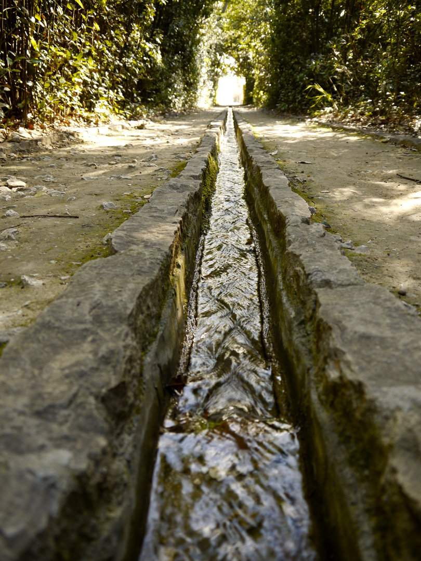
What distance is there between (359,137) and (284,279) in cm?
558

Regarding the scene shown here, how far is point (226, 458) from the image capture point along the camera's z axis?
1307mm

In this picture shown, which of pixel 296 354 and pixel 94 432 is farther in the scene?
pixel 296 354

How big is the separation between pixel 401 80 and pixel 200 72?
12237mm

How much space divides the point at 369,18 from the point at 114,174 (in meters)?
7.45

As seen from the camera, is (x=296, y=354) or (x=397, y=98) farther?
(x=397, y=98)

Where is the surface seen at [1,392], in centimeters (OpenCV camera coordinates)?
(-53, 29, 91)

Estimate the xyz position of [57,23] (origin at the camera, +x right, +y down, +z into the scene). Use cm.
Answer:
(-215, -361, 501)

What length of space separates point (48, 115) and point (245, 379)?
519 cm

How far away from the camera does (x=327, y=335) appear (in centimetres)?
125

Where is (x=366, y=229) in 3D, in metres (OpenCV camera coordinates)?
(1.13, -0.37, 2.60)

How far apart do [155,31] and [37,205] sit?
811 cm

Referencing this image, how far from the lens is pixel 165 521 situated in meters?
1.10

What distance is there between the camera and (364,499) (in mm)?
884

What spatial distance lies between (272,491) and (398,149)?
5.46 m

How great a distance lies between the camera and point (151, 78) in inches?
367

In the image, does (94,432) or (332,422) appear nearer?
(94,432)

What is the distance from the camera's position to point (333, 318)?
1271mm

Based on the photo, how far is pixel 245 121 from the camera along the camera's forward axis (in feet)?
30.5

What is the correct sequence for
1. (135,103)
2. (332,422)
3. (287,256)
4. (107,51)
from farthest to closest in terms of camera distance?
(135,103) → (107,51) → (287,256) → (332,422)

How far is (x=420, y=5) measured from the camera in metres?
5.73

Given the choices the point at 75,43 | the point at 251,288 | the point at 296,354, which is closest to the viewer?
the point at 296,354

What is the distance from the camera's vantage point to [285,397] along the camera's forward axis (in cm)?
161
